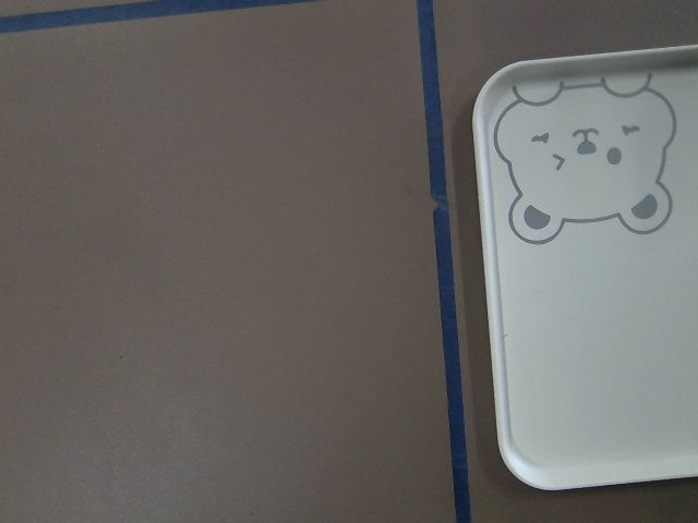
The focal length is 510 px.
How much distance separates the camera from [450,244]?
32.3 centimetres

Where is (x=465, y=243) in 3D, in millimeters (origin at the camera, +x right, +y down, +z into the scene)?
(73, -13, 323)

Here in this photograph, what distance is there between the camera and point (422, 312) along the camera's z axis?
12.83 inches

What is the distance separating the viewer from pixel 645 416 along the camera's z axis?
325 millimetres

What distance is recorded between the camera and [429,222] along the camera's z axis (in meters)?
0.32

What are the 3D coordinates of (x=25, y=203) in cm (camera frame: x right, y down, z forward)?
(-20.9, -3.9, 32.6)

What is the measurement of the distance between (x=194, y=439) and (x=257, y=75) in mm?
239

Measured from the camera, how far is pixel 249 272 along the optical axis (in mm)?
327

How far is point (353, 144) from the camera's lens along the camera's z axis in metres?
0.32

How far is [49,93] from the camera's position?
32.1 centimetres

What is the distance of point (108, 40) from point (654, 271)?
0.37 metres

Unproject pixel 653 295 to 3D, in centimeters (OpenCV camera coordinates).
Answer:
(19.3, 2.0, 32.1)

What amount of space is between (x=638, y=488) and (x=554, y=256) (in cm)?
16.3

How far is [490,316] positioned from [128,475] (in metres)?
0.26

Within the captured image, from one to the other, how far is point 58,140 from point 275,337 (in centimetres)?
18.7

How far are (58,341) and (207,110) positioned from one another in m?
0.18

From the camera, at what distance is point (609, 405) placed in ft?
1.07

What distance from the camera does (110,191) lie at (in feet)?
1.06
